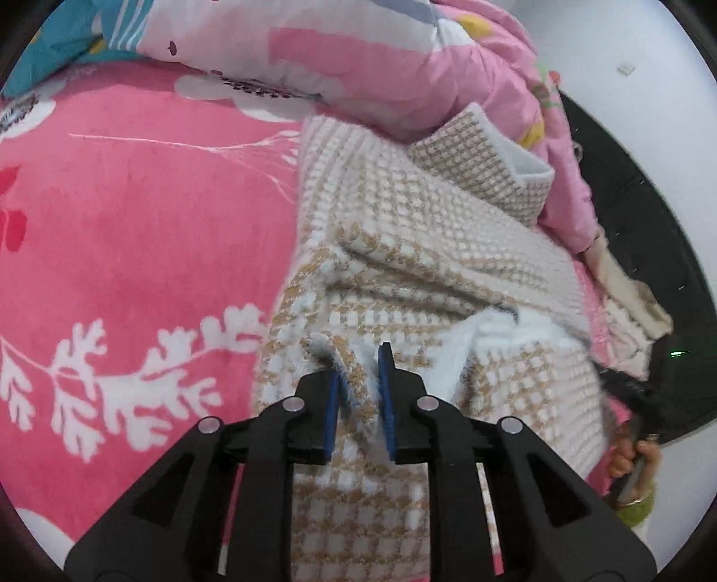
**Which one is less deep in the scene, the spot at x=142, y=197 or the spot at x=421, y=393? Answer in JSON.**
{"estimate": "spot at x=421, y=393"}

**Find the distance between the heaped pink quilt at x=381, y=58 and the camera. Report lengths in millimeters. Answer in JSON.**
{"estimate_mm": 223}

**Which is closer to the camera if you compare the spot at x=157, y=255 and the spot at x=250, y=173? Answer in JSON.**
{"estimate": "spot at x=157, y=255"}

**What's the range from the camera to the spot at x=459, y=241, in millimeters? Answer in JSON.**
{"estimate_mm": 205}

**I want to know how far the spot at x=347, y=275 is from the camera. Report lengths in millimeters. Answer in JSON.**
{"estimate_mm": 155}

**Say the depth of the spot at x=425, y=441. Report lengths in millimeters. Answer in JSON.**
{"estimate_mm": 67}

**Between the spot at x=347, y=275 and the heaped pink quilt at x=381, y=58, what's the distance, in millimeters? Answer in JSON.**
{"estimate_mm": 250}

